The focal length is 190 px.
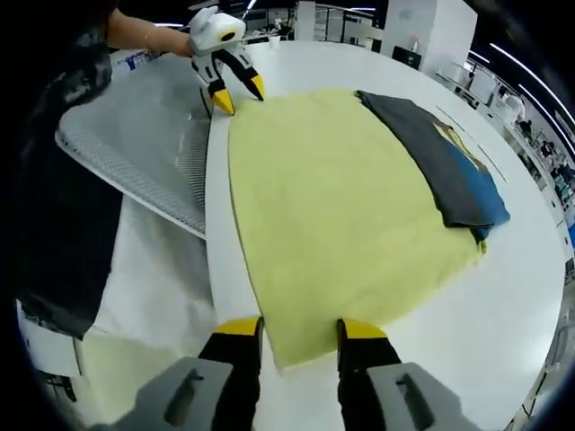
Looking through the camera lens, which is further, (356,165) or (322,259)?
(356,165)

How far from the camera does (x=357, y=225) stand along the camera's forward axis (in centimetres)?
14.9

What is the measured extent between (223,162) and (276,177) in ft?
0.222

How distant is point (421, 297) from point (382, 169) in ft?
0.440

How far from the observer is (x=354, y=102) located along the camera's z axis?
26.0 cm

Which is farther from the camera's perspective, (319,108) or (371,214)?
(319,108)

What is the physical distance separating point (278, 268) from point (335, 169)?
11.2 centimetres

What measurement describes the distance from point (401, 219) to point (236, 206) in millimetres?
146

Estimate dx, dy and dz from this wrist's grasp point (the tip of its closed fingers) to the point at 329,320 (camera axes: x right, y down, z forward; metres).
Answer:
(0.011, 0.005, -0.012)

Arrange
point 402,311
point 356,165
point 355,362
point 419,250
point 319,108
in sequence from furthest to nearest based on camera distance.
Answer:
point 319,108
point 356,165
point 419,250
point 402,311
point 355,362

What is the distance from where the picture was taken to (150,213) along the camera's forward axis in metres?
0.155

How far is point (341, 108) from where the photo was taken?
246 mm

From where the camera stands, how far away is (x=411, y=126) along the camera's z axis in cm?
23.3

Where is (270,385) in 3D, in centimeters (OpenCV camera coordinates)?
(-1.7, 10.4, 9.5)

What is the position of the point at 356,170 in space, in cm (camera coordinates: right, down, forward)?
(6.0, -6.1, 17.9)

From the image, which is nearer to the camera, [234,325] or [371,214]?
[234,325]

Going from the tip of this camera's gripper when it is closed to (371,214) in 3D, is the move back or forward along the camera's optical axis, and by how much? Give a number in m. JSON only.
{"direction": "forward", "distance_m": 0.027}

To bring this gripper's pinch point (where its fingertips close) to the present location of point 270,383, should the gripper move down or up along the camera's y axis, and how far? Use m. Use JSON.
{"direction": "down", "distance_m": 0.047}

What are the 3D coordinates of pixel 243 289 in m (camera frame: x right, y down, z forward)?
(-0.037, 0.042, 0.127)

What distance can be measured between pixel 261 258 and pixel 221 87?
10.47 inches

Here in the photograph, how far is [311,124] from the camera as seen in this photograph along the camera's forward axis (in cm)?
21.8

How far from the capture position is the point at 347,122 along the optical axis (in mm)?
224

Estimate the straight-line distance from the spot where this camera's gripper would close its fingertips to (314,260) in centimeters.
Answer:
3.4

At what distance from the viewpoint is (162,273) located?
149mm

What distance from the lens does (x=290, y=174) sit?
174 mm

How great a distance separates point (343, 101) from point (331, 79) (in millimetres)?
139

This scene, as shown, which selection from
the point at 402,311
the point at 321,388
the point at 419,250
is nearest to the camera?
the point at 321,388
